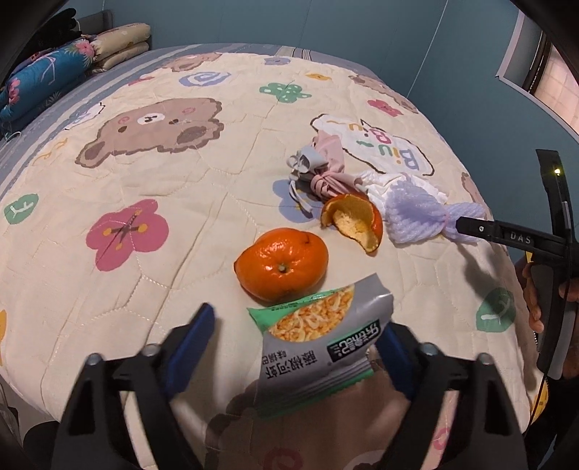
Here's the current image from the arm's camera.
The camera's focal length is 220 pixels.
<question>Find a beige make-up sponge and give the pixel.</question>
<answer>Not in view.</answer>
<question>Where in the image can you see the whole tangerine?</question>
<answer>(282,264)</answer>
<question>What is the depth value of the orange peel?</question>
<answer>7.6 inches.</answer>
